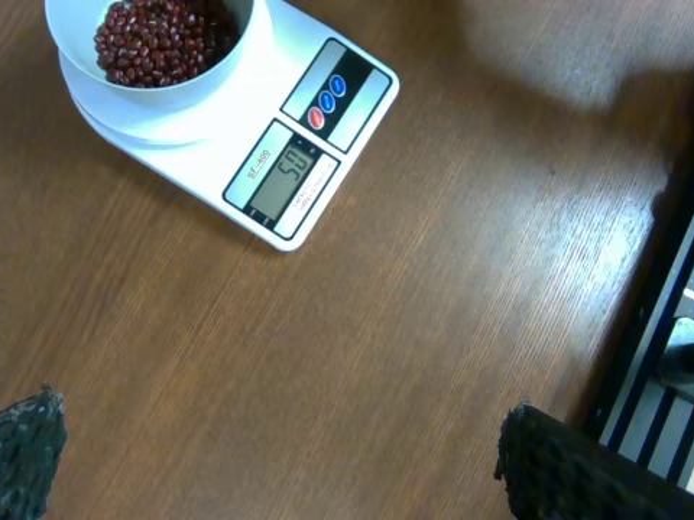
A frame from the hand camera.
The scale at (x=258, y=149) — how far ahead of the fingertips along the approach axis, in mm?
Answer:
Roughly 250mm
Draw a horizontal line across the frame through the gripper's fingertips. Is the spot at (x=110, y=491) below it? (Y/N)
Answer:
Y
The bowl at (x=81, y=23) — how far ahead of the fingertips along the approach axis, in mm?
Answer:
Roughly 254mm
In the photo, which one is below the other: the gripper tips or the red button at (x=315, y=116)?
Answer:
The gripper tips
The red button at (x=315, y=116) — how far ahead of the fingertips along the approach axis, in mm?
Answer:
Roughly 268mm
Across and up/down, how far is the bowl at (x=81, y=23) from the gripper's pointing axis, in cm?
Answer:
13.0cm to the left / 7.7cm up
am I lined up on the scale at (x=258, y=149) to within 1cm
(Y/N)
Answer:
N
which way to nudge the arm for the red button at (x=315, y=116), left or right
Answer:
Right
